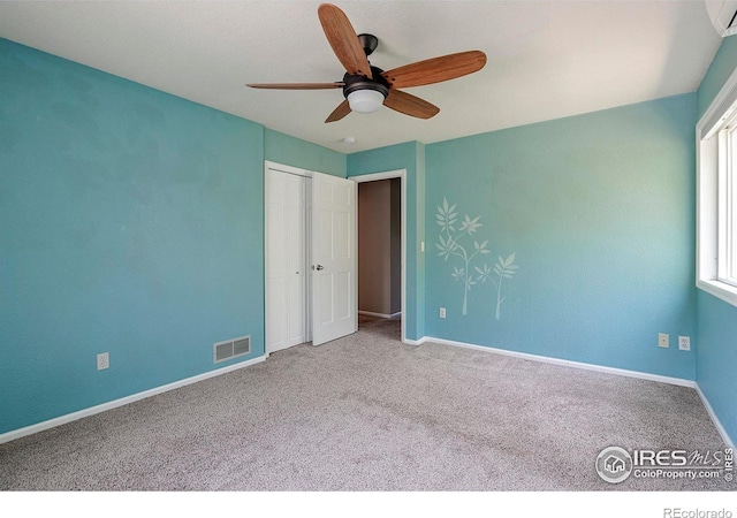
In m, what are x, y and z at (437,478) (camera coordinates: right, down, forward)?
(0.33, 1.06, 1.71)

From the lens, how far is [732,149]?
232 centimetres

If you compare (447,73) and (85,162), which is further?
(85,162)

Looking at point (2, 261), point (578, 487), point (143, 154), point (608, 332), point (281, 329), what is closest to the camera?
point (578, 487)

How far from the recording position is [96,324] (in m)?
2.41

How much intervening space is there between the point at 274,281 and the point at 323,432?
200 cm

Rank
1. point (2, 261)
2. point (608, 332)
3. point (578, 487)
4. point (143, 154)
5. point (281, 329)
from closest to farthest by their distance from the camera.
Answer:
point (578, 487) → point (2, 261) → point (143, 154) → point (608, 332) → point (281, 329)

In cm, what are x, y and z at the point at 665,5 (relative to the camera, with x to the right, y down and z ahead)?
(146, -125, 174)

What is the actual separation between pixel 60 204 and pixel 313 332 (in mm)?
2515

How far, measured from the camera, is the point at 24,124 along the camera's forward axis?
83.4 inches

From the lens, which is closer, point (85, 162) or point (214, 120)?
point (85, 162)

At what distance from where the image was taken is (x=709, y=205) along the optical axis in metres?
2.54

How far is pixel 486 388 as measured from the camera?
2824mm

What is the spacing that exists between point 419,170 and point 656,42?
7.54ft

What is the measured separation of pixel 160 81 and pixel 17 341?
193 centimetres

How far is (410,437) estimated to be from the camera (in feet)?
6.85

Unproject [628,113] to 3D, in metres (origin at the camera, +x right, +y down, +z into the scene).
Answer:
(2.20, -1.23, 2.98)

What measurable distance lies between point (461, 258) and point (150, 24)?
3243 mm

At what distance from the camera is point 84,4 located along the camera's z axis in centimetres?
175

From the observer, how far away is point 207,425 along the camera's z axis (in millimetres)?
2258

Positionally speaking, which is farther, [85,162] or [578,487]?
[85,162]

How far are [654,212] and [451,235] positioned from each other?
1.78 m

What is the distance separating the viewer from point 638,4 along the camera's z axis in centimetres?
173
